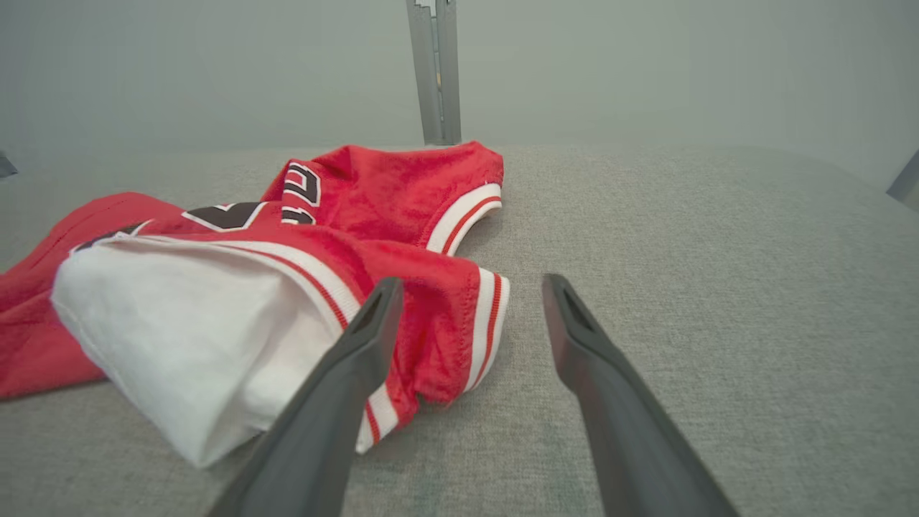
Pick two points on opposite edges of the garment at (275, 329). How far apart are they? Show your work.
Real size ~ 16.9 cm
Endpoints: (83, 347), (505, 308)
Size in pixels = sqrt((505 - 83)**2 + (347 - 308)**2) = 424 px
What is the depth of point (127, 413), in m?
0.160
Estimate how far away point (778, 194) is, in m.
0.286
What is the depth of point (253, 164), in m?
0.367
